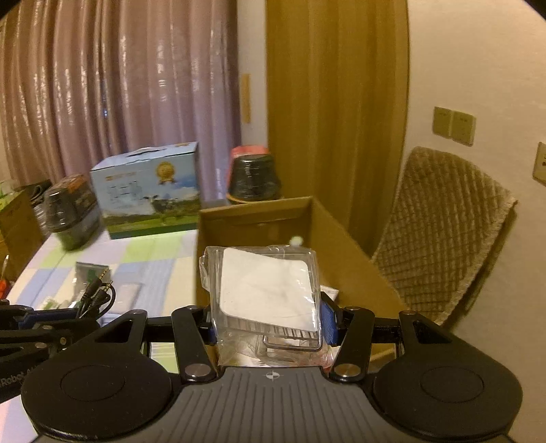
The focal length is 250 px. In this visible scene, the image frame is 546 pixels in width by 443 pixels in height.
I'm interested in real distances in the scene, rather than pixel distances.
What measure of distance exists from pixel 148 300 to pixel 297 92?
0.66 meters

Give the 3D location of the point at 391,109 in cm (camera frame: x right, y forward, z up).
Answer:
(40.7, 72.7, 43.4)

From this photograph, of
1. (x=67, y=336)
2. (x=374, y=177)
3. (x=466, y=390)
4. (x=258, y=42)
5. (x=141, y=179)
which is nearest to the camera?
(x=466, y=390)

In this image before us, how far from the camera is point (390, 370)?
2.12 inches

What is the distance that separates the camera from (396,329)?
82 mm

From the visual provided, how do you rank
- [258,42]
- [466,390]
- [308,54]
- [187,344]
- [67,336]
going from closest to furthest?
[466,390] → [187,344] → [67,336] → [308,54] → [258,42]

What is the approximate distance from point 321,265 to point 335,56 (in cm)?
61.4

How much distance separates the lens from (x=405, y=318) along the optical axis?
8.1 cm

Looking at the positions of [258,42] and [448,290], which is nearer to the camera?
[448,290]

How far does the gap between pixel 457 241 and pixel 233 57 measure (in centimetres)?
140.2

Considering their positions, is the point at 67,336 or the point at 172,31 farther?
the point at 172,31

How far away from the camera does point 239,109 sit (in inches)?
53.48

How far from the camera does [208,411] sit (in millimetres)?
43

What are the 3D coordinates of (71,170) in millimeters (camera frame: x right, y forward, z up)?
(-1325, 1262, 437)

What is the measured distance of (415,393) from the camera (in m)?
0.04

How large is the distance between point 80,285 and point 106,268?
3.82 inches

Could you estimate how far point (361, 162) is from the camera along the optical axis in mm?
813

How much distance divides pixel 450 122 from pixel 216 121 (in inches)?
47.43

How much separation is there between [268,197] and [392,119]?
0.56m

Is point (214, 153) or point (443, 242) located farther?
point (214, 153)

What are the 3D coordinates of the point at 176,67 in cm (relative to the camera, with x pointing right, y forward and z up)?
(-54.7, 116.0, 96.9)

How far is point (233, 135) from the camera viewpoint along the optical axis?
1430 millimetres

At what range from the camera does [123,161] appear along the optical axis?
0.53 metres
